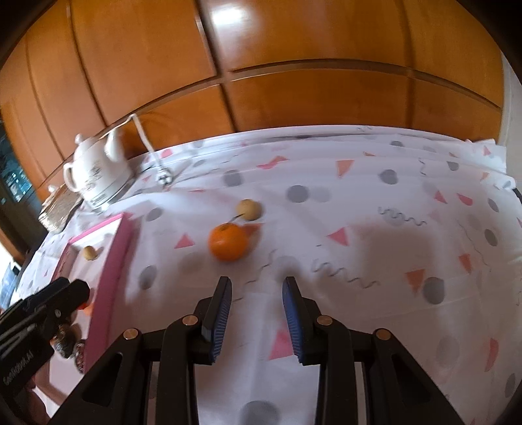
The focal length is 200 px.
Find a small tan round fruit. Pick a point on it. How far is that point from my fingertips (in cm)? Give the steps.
Where the fingertips would meet: at (257, 283), depth ≈ 12.9 cm
Small tan round fruit: at (251, 210), depth ≈ 23.4 cm
Ahead = object depth − fingertip depth = 23.4 − 12.9 = 10.5 cm
Right of the fingertips ≈ -0.7 cm
Down from the fingertips ≈ -5.7 cm
Total distance = √(ahead² + right² + down²) = √(10.5² + (-0.7)² + (-5.7)²) = 12.0 cm
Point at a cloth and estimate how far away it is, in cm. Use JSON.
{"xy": [399, 229], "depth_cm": 18.5}
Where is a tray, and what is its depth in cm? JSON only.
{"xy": [116, 242], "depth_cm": 22.9}
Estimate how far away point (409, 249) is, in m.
0.165
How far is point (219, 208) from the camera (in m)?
0.265
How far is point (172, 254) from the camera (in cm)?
22.5
